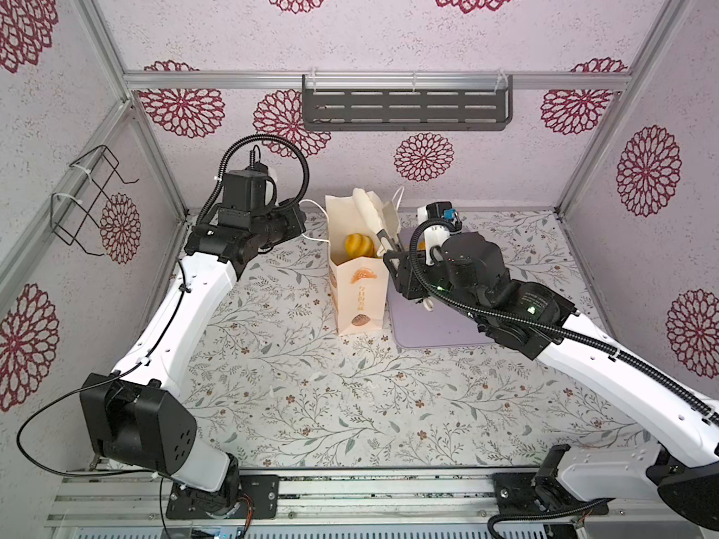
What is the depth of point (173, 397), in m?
0.429
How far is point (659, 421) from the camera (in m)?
0.422
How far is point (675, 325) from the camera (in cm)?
86.1
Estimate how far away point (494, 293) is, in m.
0.498
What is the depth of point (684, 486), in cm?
42.6
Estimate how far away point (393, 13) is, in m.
0.852
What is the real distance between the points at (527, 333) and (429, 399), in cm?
46.9
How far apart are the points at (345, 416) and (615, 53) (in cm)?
101.1
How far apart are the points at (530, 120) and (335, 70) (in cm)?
52.2
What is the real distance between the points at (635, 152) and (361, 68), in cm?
68.8
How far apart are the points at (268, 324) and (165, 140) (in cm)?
57.1
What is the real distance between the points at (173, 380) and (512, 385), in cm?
72.7
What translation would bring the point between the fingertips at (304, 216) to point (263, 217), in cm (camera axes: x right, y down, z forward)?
-4.8, 1.4, -14.4
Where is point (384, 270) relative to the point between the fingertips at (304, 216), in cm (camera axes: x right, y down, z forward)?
16.0, 10.8, -0.1
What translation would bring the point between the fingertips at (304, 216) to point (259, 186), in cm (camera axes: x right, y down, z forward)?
-4.3, -2.8, -19.7
